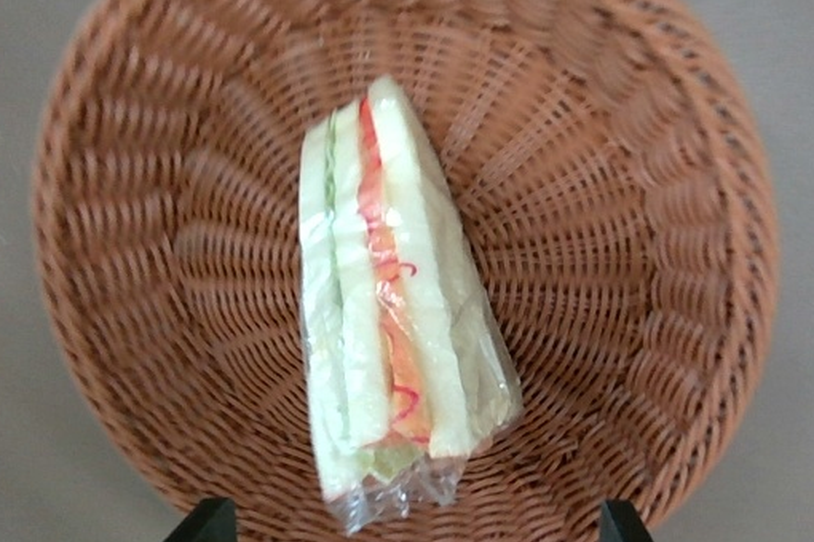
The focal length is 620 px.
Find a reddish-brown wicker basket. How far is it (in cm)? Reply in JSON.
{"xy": [640, 239], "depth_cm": 26.3}
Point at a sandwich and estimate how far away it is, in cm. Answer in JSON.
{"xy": [382, 305], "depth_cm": 19.5}
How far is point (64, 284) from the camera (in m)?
0.259
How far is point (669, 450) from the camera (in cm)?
24.8
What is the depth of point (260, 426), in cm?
31.4
